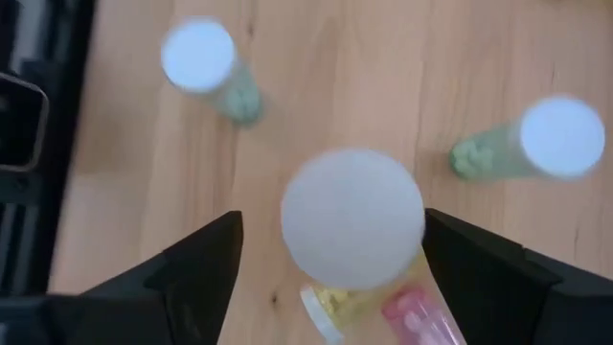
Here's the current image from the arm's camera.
Seen from the camera, the white cap at [198, 49] lies at a depth of eleven centimetres.
